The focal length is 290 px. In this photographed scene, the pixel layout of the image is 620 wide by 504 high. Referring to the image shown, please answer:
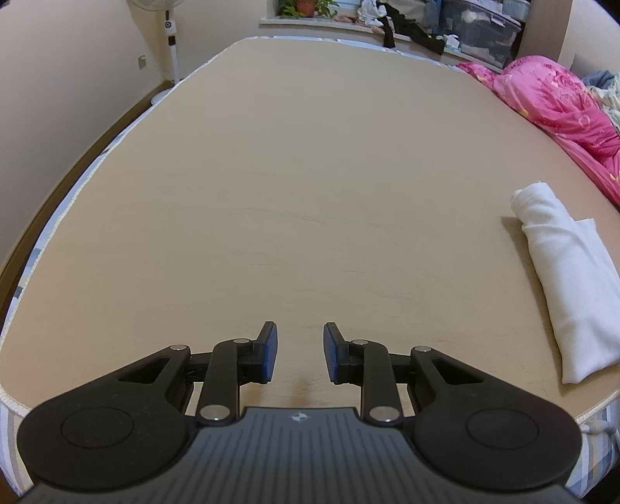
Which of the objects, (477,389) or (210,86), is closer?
(477,389)

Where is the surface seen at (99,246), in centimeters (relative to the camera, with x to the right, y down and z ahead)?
(-24.0, -1.6, 26.6)

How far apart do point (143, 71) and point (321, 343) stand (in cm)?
204.5

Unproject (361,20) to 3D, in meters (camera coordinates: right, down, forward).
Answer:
(0.373, -1.681, 1.469)

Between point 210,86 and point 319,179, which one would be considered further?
point 210,86

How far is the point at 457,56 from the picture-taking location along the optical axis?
1.422 metres

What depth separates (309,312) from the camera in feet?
0.824

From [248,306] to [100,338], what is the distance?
0.147 metres

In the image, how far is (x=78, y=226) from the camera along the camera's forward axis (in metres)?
0.280

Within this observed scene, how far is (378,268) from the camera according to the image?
0.291 m

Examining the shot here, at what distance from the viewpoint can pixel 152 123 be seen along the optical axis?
0.449 metres

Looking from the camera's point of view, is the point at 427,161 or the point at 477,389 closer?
the point at 477,389

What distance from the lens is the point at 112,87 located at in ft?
3.806

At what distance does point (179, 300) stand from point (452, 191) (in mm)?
399

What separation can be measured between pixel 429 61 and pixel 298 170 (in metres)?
1.371

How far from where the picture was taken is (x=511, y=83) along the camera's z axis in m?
0.848

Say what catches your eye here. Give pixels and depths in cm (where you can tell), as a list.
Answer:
- standing fan [170, 42]: 127.0 cm
- plant [305, 5]
- white folded garment [561, 279]
- tan bed [310, 174]: 37.6 cm
- pink quilt [558, 104]

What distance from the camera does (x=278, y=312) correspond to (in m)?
0.248
